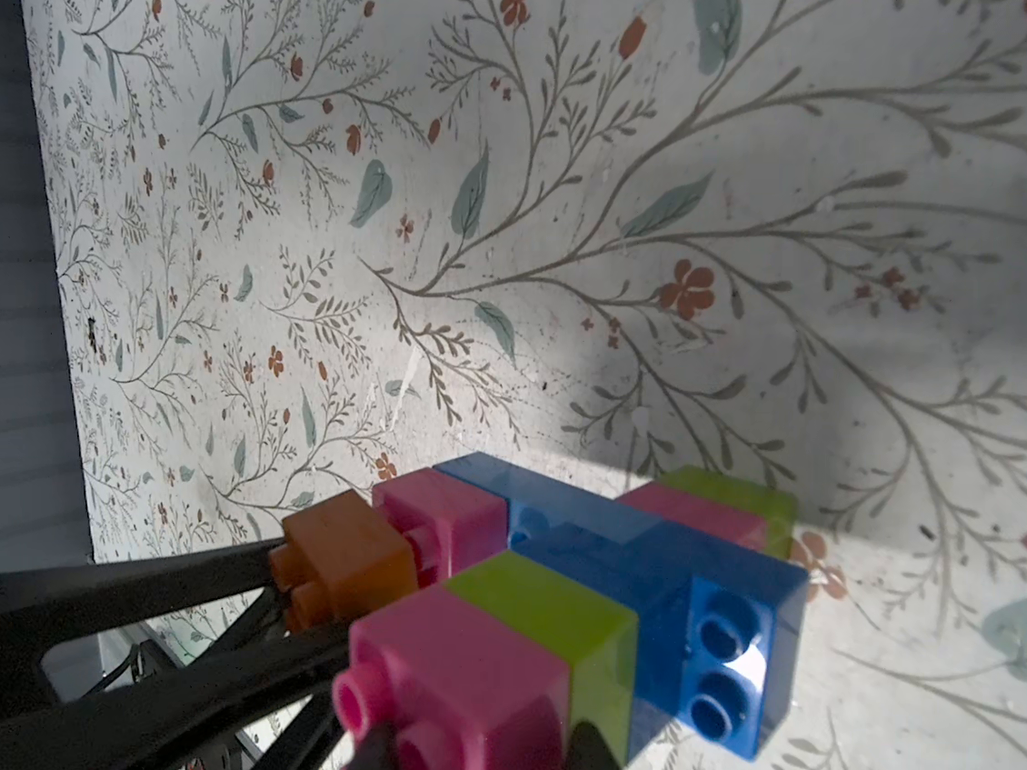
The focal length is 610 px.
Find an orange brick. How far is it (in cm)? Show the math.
Location: (344, 560)
Opposite edges: (277, 585), (401, 534)
Span in the image = √((401 − 277)² + (585 − 534)²) = 134 px
Actual span ≈ 3.1 cm
Depth = focal length × actual span / span in the image = 610 × 3.1 / 134 = 14.1 cm
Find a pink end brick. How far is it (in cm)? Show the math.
Location: (659, 499)
Opposite edges: (633, 489), (767, 537)
Span in the image = √((767 − 633)² + (537 − 489)²) = 142 px
Actual span ≈ 3.3 cm
Depth = focal length × actual span / span in the image = 610 × 3.3 / 142 = 14.2 cm
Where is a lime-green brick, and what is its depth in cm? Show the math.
Location: (744, 495)
Opposite edges: (692, 466), (791, 532)
Span in the image = √((791 − 692)² + (532 − 466)²) = 119 px
Actual span ≈ 3.1 cm
Depth = focal length × actual span / span in the image = 610 × 3.1 / 119 = 15.9 cm
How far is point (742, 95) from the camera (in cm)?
15.6
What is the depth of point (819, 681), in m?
0.163
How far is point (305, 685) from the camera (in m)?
0.121
